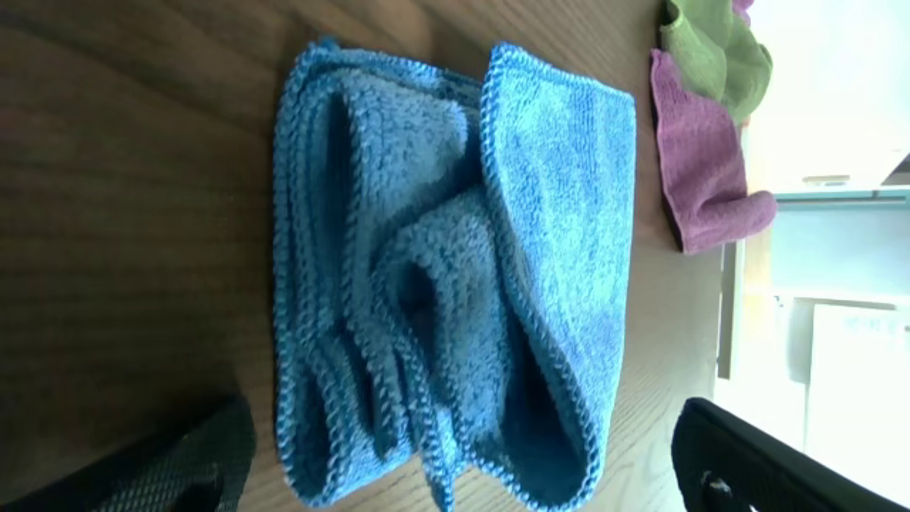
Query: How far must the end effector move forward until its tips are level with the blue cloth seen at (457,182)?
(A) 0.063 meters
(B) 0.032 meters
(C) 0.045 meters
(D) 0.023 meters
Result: C
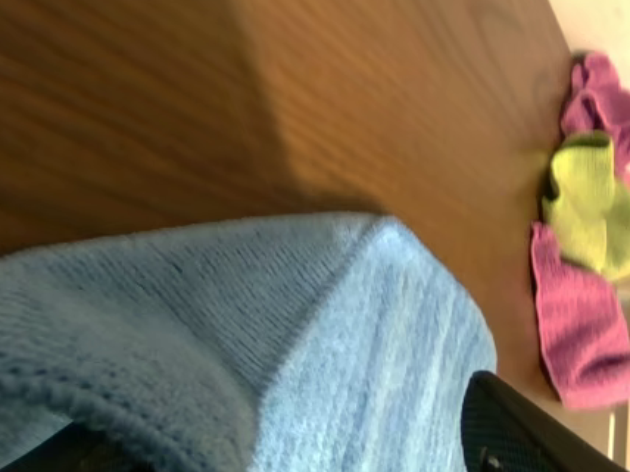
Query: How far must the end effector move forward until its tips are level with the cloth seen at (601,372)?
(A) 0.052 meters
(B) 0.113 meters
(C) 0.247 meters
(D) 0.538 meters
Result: C
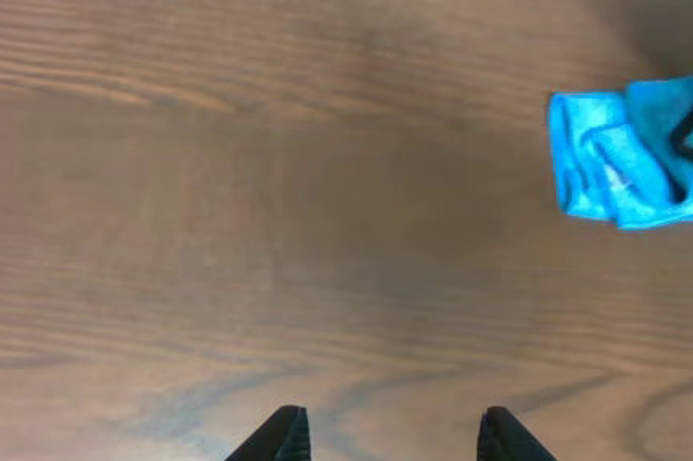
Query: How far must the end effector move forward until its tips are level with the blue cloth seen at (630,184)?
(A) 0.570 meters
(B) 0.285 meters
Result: B
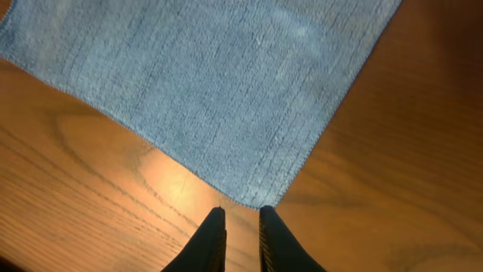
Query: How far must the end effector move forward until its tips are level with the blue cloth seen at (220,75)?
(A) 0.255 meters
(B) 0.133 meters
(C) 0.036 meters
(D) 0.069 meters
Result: B
